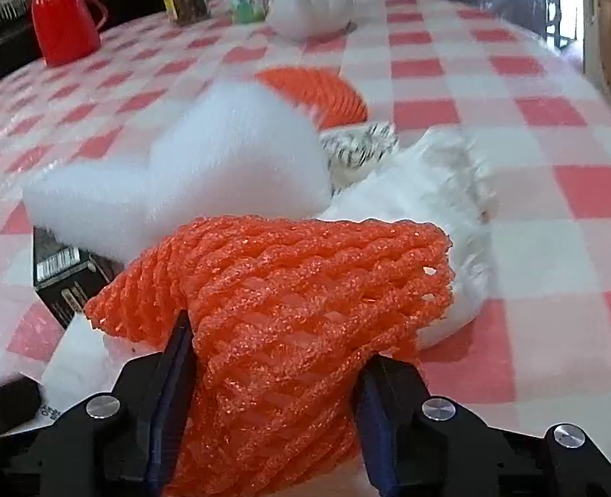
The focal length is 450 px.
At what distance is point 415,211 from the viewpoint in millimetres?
169

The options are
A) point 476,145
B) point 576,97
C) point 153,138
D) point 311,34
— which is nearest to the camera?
point 476,145

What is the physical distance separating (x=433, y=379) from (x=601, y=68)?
2.564 feet

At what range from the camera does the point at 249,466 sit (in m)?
0.097

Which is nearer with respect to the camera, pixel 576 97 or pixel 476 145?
pixel 476 145

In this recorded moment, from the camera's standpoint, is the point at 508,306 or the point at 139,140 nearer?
the point at 508,306

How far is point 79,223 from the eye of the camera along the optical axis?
20.8 centimetres

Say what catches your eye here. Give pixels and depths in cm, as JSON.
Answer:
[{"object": "table", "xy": [555, 201], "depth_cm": 24.5}]

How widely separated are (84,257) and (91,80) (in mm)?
574

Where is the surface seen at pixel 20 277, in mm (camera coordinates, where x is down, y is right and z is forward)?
(25, -207, 277)

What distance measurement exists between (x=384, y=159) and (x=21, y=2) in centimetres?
269.2

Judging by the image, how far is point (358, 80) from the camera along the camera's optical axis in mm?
429

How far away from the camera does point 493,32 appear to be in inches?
19.60

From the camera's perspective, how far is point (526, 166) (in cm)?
27.6

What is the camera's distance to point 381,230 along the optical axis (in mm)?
123

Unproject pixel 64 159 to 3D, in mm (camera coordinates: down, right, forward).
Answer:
(-94, -259, 422)

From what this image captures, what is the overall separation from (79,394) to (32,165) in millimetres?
375

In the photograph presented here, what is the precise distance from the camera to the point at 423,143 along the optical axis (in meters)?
0.187
